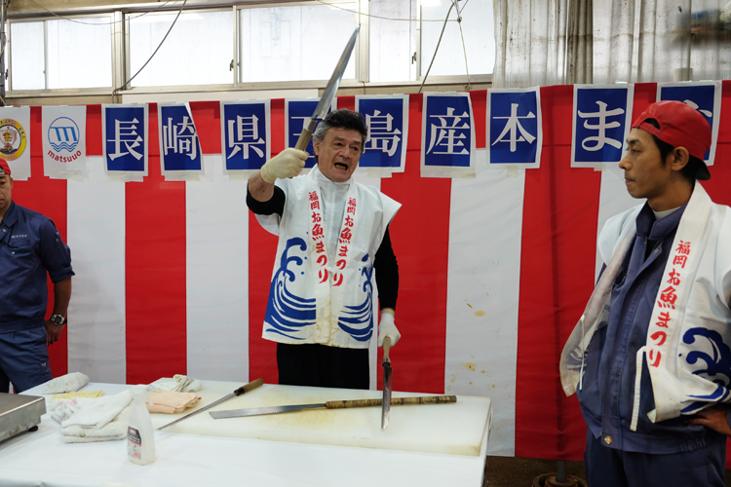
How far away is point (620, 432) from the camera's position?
4.31 ft

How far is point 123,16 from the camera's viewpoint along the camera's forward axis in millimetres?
4277

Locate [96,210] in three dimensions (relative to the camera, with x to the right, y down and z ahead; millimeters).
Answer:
(-1467, -178, 2859)

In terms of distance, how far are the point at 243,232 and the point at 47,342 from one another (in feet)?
3.56

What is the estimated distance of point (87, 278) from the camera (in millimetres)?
2879

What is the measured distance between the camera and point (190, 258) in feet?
9.21

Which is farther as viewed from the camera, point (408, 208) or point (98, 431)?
point (408, 208)

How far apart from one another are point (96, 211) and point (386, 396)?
2151 mm

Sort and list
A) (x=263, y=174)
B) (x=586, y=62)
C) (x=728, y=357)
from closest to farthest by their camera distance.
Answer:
1. (x=728, y=357)
2. (x=263, y=174)
3. (x=586, y=62)

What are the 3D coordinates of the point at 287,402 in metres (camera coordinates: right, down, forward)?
(-0.24, 0.48, 1.59)

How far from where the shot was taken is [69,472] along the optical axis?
1.16 metres

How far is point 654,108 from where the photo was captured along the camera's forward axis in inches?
52.7

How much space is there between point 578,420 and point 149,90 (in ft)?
12.6

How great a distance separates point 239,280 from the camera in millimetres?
2770

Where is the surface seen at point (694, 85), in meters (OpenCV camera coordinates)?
(1.44, -0.69, 2.30)

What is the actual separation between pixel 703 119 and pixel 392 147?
4.79 ft

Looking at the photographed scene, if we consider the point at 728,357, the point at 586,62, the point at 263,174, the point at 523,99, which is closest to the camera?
the point at 728,357

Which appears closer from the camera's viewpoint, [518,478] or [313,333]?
[313,333]

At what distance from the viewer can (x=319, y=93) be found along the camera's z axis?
3.93 meters

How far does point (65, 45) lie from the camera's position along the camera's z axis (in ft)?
14.6

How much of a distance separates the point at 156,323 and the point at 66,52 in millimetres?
2970

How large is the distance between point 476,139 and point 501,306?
0.82m
